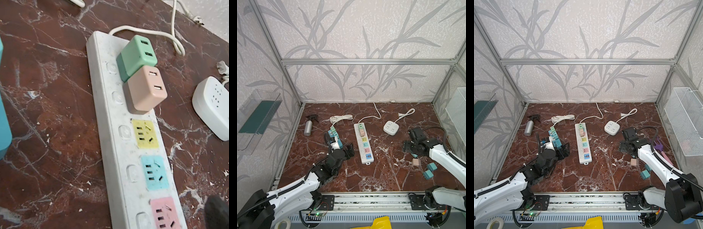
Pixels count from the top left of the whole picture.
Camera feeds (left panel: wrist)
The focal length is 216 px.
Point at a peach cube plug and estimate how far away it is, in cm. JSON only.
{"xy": [145, 91], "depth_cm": 24.1}
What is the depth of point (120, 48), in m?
0.319
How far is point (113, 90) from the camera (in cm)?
27.0
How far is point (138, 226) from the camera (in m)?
0.201
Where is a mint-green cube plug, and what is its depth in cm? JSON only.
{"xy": [135, 55], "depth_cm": 26.5}
